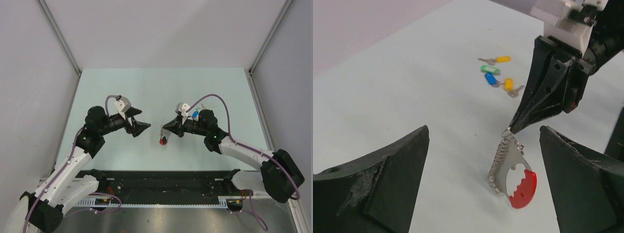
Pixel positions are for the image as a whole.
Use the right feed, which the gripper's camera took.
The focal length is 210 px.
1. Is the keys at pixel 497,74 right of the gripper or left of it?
Right.
